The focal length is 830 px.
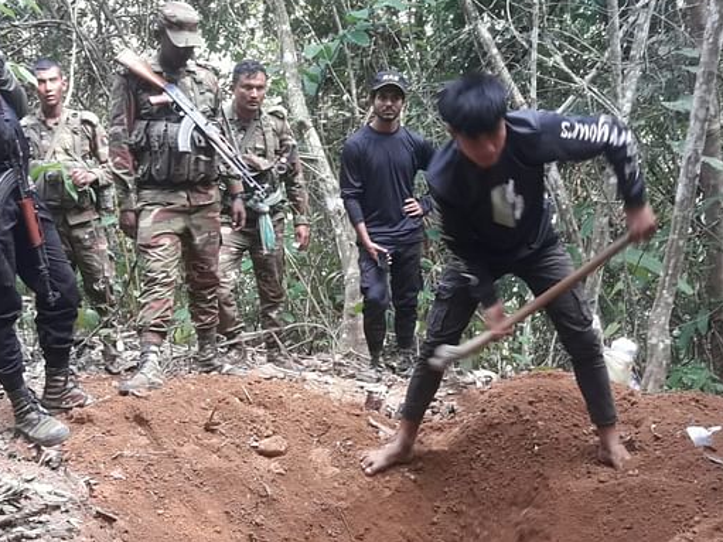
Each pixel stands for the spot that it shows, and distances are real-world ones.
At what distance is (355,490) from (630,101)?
324 centimetres

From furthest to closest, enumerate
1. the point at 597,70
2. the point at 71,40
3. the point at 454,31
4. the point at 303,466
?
the point at 71,40 → the point at 454,31 → the point at 597,70 → the point at 303,466

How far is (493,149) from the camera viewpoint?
3286 mm

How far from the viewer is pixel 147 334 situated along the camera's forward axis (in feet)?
15.9

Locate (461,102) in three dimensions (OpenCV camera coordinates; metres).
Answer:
(0.38, -0.64, 3.18)

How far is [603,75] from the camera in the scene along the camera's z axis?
274 inches

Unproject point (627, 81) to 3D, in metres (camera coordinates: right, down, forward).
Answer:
(1.78, -1.28, 5.78)

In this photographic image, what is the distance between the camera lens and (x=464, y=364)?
6269 mm

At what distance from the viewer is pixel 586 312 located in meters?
3.67

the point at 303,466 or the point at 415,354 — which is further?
the point at 415,354

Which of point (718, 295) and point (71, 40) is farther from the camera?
point (71, 40)

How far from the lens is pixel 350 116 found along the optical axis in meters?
8.90

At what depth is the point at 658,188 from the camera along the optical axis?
261 inches

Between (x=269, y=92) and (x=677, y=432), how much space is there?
243 inches

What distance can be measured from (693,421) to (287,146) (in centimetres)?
331

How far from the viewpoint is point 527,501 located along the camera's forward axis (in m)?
3.89

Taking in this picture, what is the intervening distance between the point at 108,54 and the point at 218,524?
7.06m

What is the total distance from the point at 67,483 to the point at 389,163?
319 centimetres

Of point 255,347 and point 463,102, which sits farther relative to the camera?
point 255,347

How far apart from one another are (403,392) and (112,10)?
245 inches

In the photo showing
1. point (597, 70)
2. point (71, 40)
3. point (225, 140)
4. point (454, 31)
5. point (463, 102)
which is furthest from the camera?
point (71, 40)

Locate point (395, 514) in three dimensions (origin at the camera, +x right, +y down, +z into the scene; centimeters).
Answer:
(16, 118, 402)

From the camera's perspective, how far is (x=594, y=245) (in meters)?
5.91
